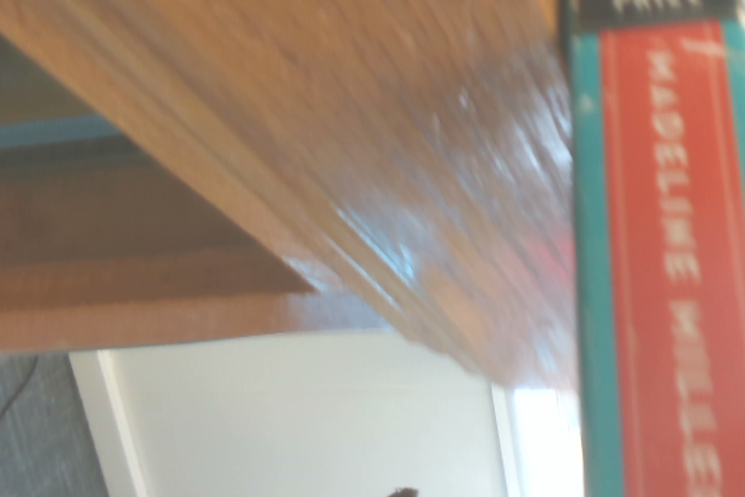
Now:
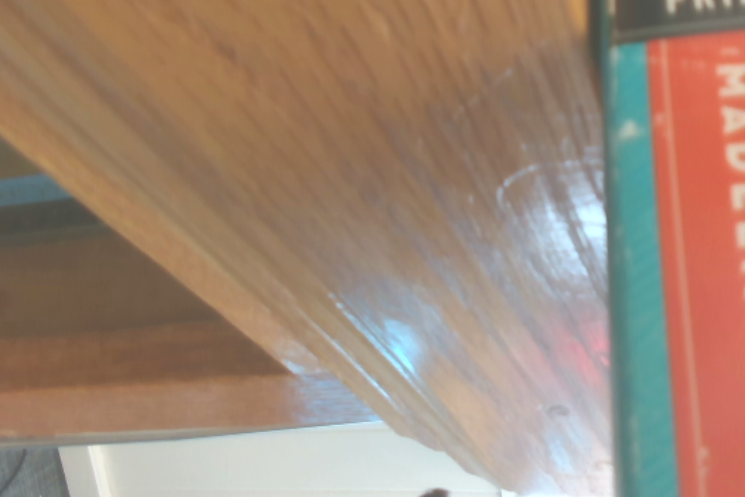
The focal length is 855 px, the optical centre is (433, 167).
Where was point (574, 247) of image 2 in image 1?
[555, 194]
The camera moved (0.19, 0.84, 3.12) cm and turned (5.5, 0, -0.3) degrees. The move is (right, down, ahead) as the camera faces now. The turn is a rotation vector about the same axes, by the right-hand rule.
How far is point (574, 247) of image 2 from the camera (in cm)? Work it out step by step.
In image 1: (555, 194)
Lens distortion: small
Without the rotation = (555, 194) rotated by (-5.5, 0, 0.3) degrees = (556, 277)
Disparity in y = 277 − 247 = 30 px
Pixels from centre = 277 − 167 = 110 px
Depth = (focal length × move down − pixels from centre × move ahead) / disparity = (855 × 0.84 − 110 × 3.12) / 30 = (718.2 − 343.2) / 30 = 375 / 30 = 12.5 cm
